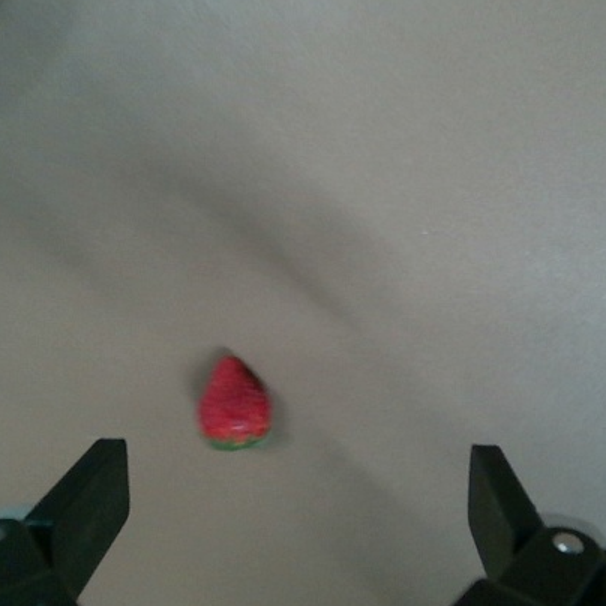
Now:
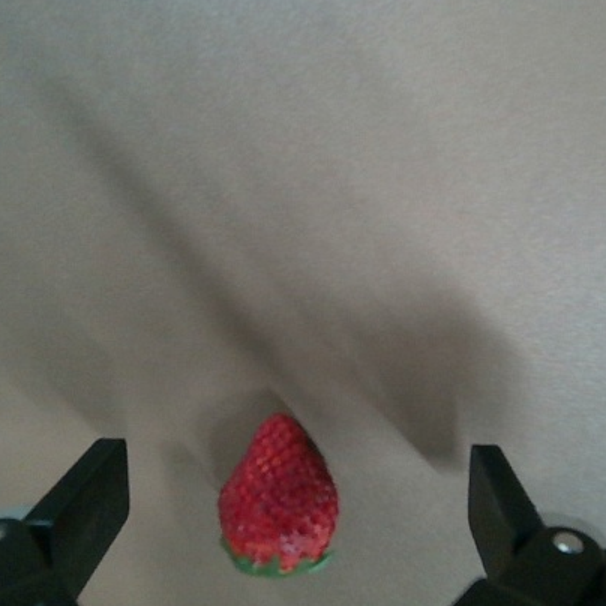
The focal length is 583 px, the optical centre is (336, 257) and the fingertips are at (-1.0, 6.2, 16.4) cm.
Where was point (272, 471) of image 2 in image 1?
[223, 386]
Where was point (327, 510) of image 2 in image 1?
[262, 406]
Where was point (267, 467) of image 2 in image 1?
[220, 384]
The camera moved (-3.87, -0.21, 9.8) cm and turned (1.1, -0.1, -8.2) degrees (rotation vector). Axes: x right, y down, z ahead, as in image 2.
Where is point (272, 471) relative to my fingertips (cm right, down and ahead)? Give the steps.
Match in image 1: (223, 386)
Lens distortion: small
Corrected for the turn = (223, 386) rotated by (-1.1, 0.1, 8.2) degrees = (205, 380)
Disparity in y = 380 − 471 = -91 px
Pixels from centre = 380 − 257 = 123 px
Depth = (focal length × move down − pixels from centre × move ahead) ÷ disparity = (583 × (-0.21) − 123 × 9.8) ÷ (-91) = (-122.43 − 1205.4) ÷ (-91) = -1327.83 ÷ (-91) = 14.6 cm
Right of the camera = (x − centre x) × depth ÷ focal length = (272 − 336) × 14.6 ÷ 583 = -1.6 cm
Down from the camera = (y − centre y) × depth ÷ focal length = (471 − 257) × 14.6 ÷ 583 = 5.4 cm
From the fingertips = (right, down, depth) − fingertips = (-1.6, 5.4, 14.6) − (-1.0, 6.2, 16.4) = (-0.6, -0.8, -1.8) cm
Would the fingertips close on that exact spot? yes
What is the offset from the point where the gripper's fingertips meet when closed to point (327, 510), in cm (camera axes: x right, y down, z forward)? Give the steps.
Match in image 1: (262, 406)
Lens distortion: small
Corrected for the turn = (262, 406) rotated by (-1.1, 0.1, 8.2) degrees = (241, 406)
Disparity in y = 406 − 510 = -104 px
Pixels from centre = 406 − 257 = 149 px
Depth = (focal length × move down − pixels from centre × move ahead) ÷ disparity = (583 × (-0.21) − 149 × 9.8) ÷ (-104) = (-122.43 − 1460.2) ÷ (-104) = -1582.63 ÷ (-104) = 15.2 cm
Right of the camera = (x − centre x) × depth ÷ focal length = (327 − 336) × 15.2 ÷ 583 = -0.2 cm
Down from the camera = (y − centre y) × depth ÷ focal length = (510 − 257) × 15.2 ÷ 583 = 6.6 cm
From the fingertips = (right, down, depth) − fingertips = (-0.2, 6.6, 15.2) − (-1.0, 6.2, 16.4) = (0.8, 0.4, -1.2) cm
Would the fingertips close on that exact spot? yes
